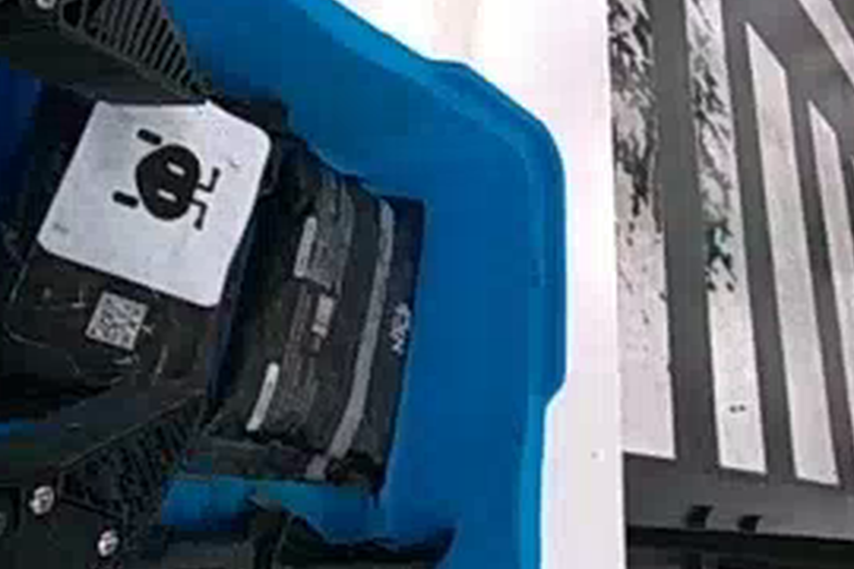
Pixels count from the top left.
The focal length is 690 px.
Give me the depth of the black package at column 302, row 422.
0.260 m from the camera.

What is the maximum extent of the black package at column 302, row 422?
close to 0.120 m

